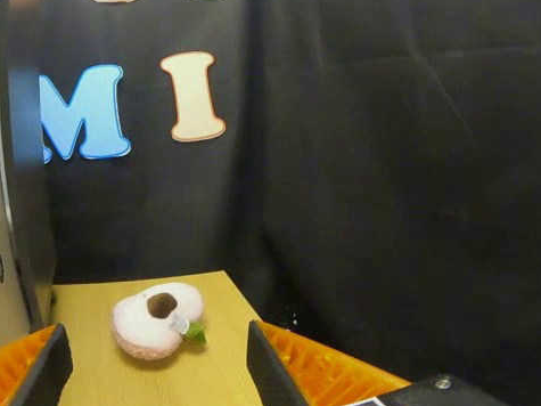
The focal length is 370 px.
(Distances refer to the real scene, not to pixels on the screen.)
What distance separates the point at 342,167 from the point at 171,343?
55.4cm

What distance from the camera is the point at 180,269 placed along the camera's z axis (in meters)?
1.00

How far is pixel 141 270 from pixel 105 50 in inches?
27.50

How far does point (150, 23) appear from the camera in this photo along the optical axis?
2.812 feet

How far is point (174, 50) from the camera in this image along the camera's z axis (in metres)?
0.89

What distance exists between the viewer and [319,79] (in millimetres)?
850

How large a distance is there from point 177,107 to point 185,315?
62.6 cm

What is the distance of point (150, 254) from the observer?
956 millimetres

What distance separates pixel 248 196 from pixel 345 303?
0.43 metres

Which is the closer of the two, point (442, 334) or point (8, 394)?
point (8, 394)

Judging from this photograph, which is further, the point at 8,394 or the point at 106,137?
the point at 106,137

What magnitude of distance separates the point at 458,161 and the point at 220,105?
641mm

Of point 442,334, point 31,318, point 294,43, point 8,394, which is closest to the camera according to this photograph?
point 8,394

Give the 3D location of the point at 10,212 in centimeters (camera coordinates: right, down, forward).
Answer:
(-31.0, 2.1, 36.2)

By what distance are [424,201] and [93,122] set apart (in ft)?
2.64

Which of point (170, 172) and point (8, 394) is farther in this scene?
point (170, 172)

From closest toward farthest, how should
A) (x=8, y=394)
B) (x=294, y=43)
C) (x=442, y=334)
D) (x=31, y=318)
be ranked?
(x=8, y=394) < (x=31, y=318) < (x=442, y=334) < (x=294, y=43)

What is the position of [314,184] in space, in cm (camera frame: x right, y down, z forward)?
(11.0, -4.9, 89.3)

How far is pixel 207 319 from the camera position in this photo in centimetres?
67.0

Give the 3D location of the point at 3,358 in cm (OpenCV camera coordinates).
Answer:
(-8.7, 6.8, 9.3)

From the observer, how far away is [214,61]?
940 millimetres

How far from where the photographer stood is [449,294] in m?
0.63

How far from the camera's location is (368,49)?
733 millimetres
